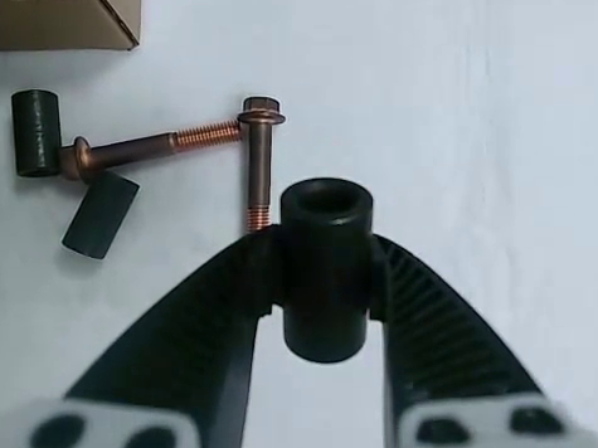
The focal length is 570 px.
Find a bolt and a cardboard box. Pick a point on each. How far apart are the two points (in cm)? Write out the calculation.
Bolt: at (82, 160), depth ≈ 22.8 cm
Cardboard box: at (98, 18), depth ≈ 22.0 cm
Difference in the image plane ≈ 5.6 cm
Depth difference = 22.8 - 22.0 = 0.8 cm
Distance = sqrt(difference in the image plane^2 + depth difference^2) = sqrt(5.6^2 + 0.8^2) = 5.7 cm
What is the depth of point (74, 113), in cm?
24.5
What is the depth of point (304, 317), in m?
0.127
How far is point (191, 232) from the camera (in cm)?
23.7
